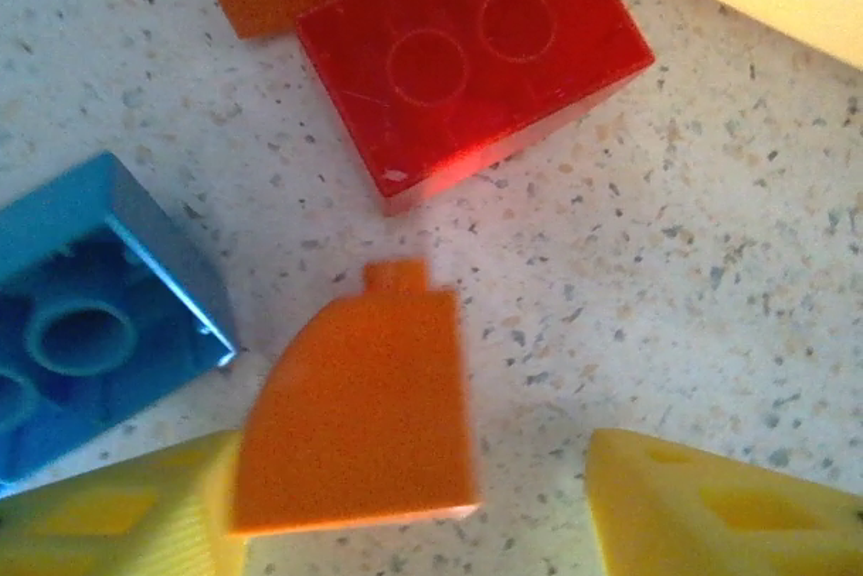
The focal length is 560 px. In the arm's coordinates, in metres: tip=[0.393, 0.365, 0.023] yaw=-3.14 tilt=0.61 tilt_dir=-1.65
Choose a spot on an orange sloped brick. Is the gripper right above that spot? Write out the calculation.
Orange sloped brick: pixel (360, 416)
Going straight down, the gripper lands at: (419, 457)
Gap right in the picture ≈ -0.009 m
Gap up in the picture ≈ 0.010 m
Picture right, in the arm's axes = (cos(yaw), sin(yaw)) = (cos(-3.14), sin(-3.14)) = (-1.000, -0.002)
Picture up, in the arm's axes = (-sin(yaw), cos(yaw)) = (0.002, -1.000)
Move = gap right × picture right + gap up × picture up = -0.009 × (-1.000, -0.002) + 0.010 × (0.002, -1.000) = (0.009, -0.010) m
New position = tip + move = (0.393, 0.365) + (0.009, -0.010) = (0.402, 0.355) m
Length of the move = √(0.009² + (-0.010)²) = 0.013 m
Lined up (within 0.02 m)? 0.013 < 0.02, so yes
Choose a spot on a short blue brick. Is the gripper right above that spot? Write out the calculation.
Short blue brick: pixel (55, 331)
Going straight down, the gripper lands at: (419, 457)
Gap right in the picture ≈ -0.055 m
Gap up in the picture ≈ 0.021 m
Picture right, in the arm's axes = (cos(yaw), sin(yaw)) = (cos(-3.14), sin(-3.14)) = (-1.000, -0.002)
Picture up, in the arm's axes = (-sin(yaw), cos(yaw)) = (0.002, -1.000)
Move = gap right × picture right + gap up × picture up = -0.055 × (-1.000, -0.002) + 0.021 × (0.002, -1.000) = (0.055, -0.021) m
New position = tip + move = (0.393, 0.365) + (0.055, -0.021) = (0.448, 0.344) m
Length of the move = √(0.055² + (-0.021)²) = 0.059 m
Lined up (within 0.02 m)? 0.059 ≥ 0.02, so no
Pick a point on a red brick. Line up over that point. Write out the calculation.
Red brick: pixel (474, 47)
Going straight down, the gripper lands at: (419, 457)
Gap right in the picture ≈ 0.008 m
Gap up in the picture ≈ 0.064 m
Picture right, in the arm's axes = (cos(yaw), sin(yaw)) = (cos(-3.14), sin(-3.14)) = (-1.000, -0.002)
Picture up, in the arm's axes = (-sin(yaw), cos(yaw)) = (0.002, -1.000)
Move = gap right × picture right + gap up × picture up = 0.008 × (-1.000, -0.002) + 0.064 × (0.002, -1.000) = (-0.008, -0.064) m
New position = tip + move = (0.393, 0.365) + (-0.008, -0.064) = (0.385, 0.301) m
Length of the move = √((-0.008)² + (-0.064)²) = 0.064 m
Lined up before the move (within 0.02 m)? 0.064 ≥ 0.02, so no
